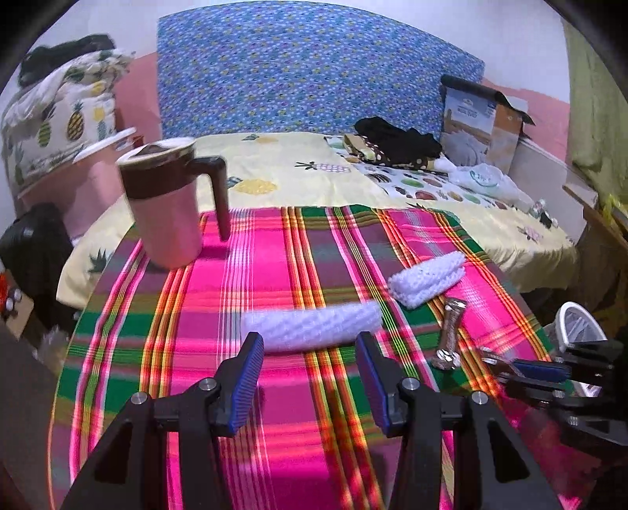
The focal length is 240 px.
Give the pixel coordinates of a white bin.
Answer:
(577, 326)

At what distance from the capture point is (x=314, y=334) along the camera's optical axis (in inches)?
7.04

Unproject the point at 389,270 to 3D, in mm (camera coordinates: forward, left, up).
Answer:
(269, -90, 6)

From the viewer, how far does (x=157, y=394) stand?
0.456 ft

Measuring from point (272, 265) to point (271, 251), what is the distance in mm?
25

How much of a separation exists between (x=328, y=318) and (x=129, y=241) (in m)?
0.297

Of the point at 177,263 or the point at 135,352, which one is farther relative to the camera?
the point at 177,263

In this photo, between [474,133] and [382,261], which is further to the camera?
[474,133]

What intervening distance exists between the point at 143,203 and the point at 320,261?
0.192 m

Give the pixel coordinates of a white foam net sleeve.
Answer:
(310, 324)

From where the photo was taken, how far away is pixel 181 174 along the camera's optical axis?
0.166 metres

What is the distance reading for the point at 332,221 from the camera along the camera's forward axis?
332 millimetres

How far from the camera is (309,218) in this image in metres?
0.332

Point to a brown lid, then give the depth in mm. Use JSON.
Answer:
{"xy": [154, 178], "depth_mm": 155}

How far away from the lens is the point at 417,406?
2.50 inches

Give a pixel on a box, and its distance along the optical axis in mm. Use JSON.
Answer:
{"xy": [483, 125], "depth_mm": 806}

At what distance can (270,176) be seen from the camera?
66.6 centimetres

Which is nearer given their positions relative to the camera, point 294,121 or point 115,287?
point 115,287

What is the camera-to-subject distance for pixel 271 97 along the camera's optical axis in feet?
3.099

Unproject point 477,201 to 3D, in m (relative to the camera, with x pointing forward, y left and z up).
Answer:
(0.745, -0.647, 0.287)

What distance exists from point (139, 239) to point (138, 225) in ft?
0.393
